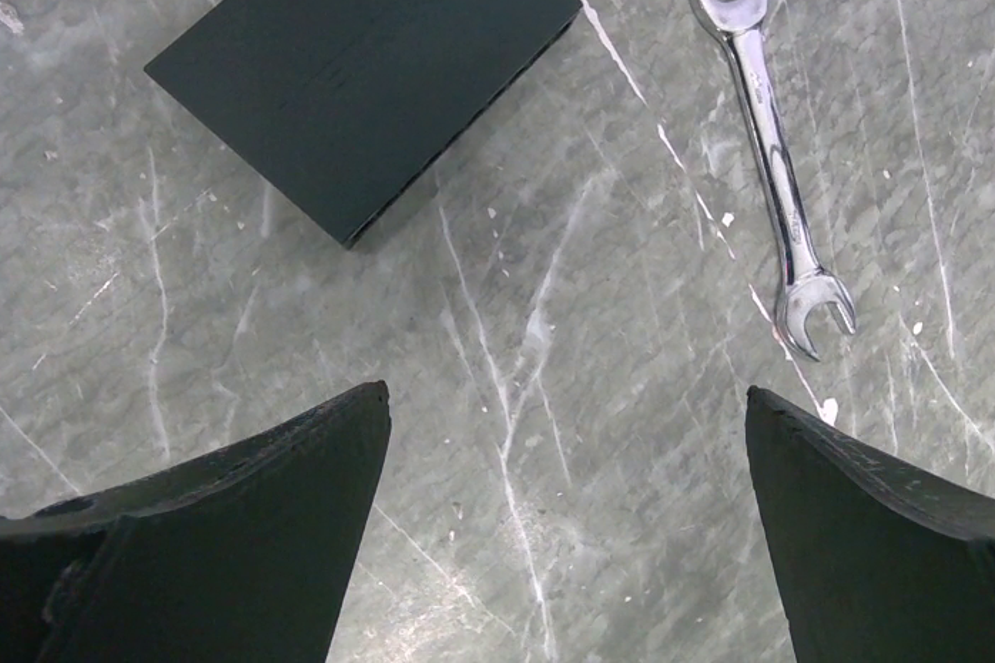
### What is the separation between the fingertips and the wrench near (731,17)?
0.269 m

